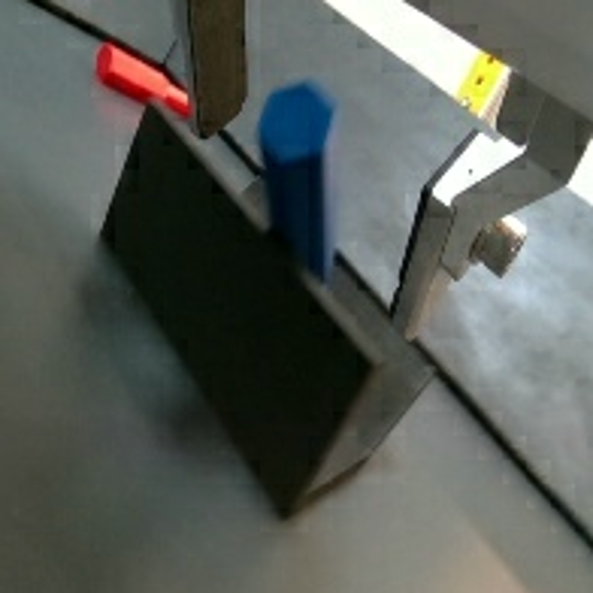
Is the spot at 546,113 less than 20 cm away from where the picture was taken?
yes
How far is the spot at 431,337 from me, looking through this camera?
~36.3 cm
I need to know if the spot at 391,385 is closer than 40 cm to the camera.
yes
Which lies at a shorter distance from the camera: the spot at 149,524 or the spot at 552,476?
the spot at 149,524
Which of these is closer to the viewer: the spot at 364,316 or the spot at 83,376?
the spot at 83,376
